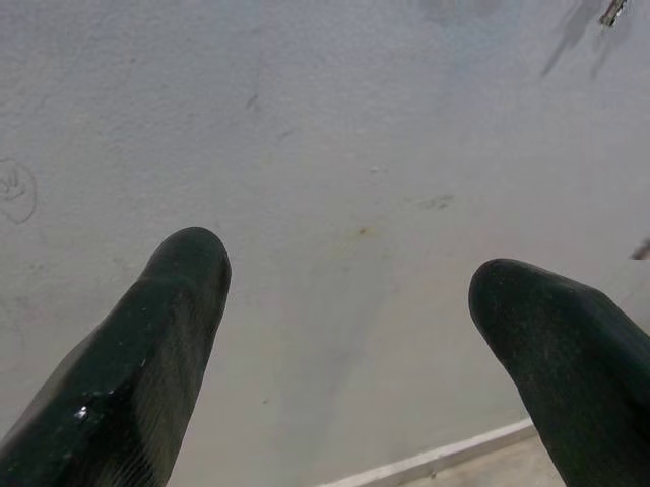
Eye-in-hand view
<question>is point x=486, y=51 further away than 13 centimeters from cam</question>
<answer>Yep.</answer>
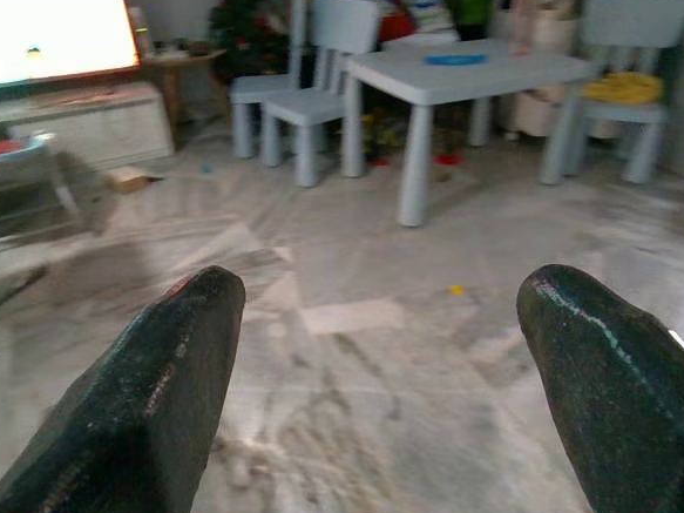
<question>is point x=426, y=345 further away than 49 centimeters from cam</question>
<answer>Yep.</answer>
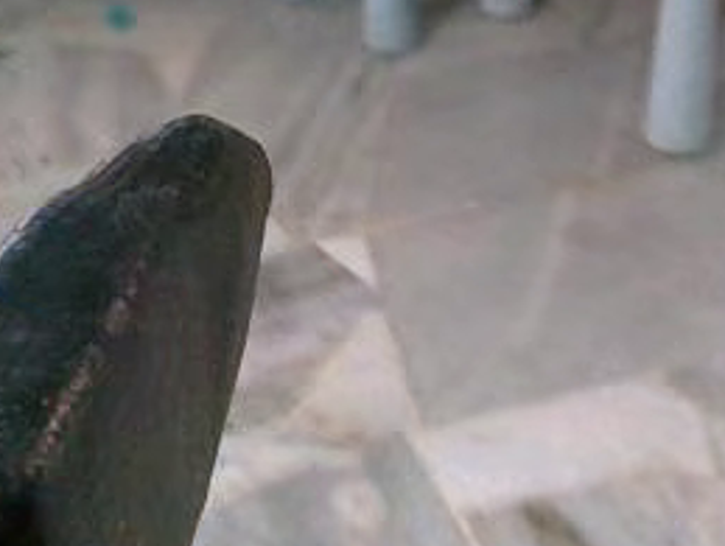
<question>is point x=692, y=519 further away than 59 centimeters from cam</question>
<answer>Yep.</answer>
